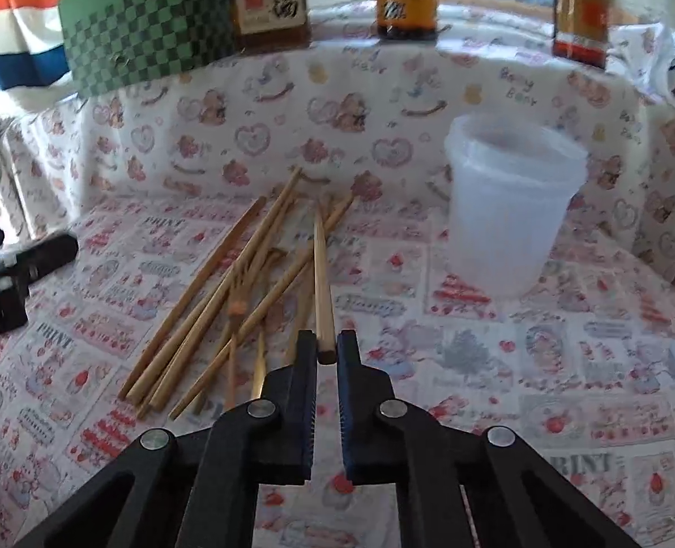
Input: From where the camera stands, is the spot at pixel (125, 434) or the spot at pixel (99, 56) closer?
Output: The spot at pixel (125, 434)
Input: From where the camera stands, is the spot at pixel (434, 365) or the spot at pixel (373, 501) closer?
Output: The spot at pixel (373, 501)
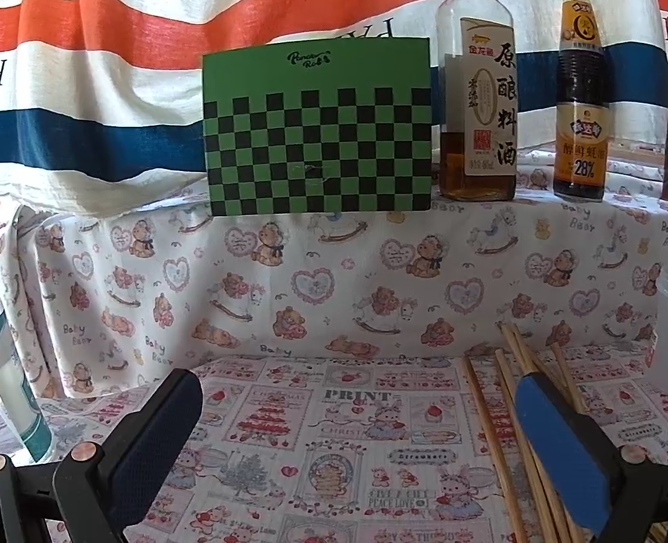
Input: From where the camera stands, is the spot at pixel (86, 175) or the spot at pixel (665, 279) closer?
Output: The spot at pixel (665, 279)
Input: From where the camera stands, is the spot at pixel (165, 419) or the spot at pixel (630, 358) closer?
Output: The spot at pixel (165, 419)
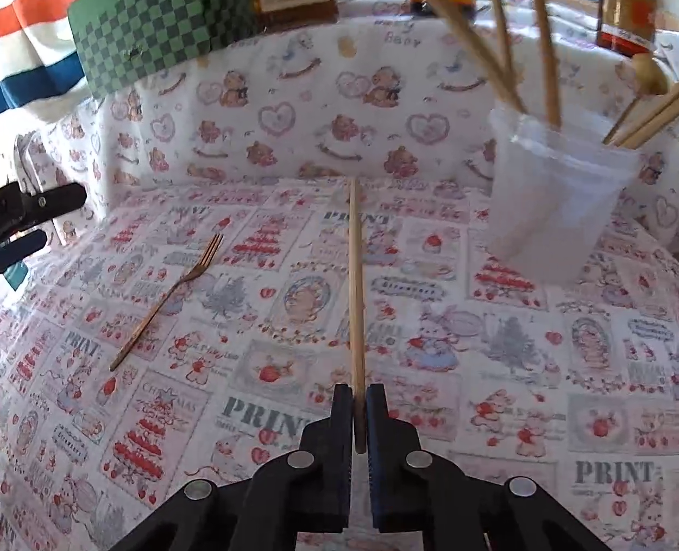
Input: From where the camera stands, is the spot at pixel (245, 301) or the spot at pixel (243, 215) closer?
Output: The spot at pixel (245, 301)
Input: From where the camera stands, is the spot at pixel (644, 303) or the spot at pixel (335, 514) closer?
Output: The spot at pixel (335, 514)
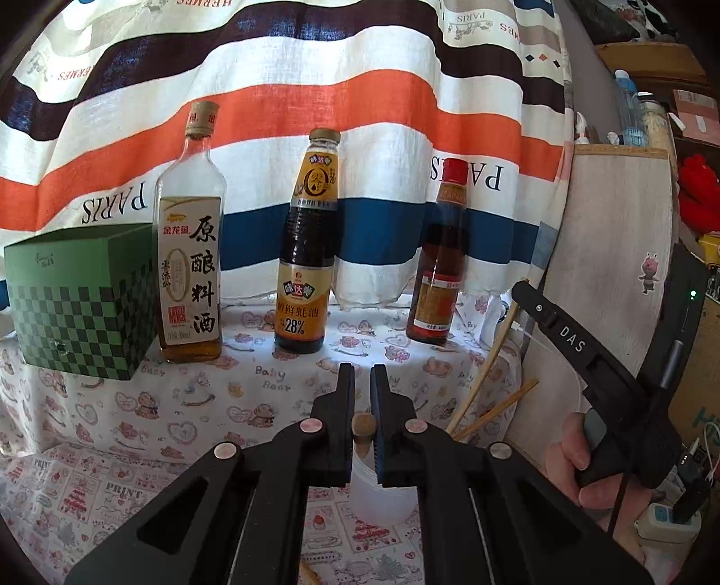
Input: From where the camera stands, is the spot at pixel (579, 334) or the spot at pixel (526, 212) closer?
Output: The spot at pixel (579, 334)
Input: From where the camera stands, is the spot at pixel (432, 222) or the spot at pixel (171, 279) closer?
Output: The spot at pixel (171, 279)
